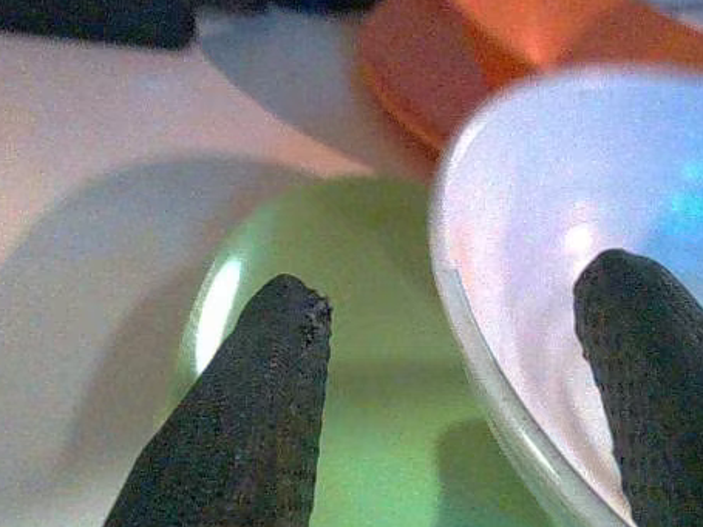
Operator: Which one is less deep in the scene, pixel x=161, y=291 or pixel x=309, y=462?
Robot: pixel x=309, y=462
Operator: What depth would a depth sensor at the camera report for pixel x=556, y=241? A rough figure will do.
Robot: 16 centimetres
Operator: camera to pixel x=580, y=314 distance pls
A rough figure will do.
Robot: 10 centimetres
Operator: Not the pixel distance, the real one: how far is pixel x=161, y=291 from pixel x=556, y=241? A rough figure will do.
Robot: 12 centimetres
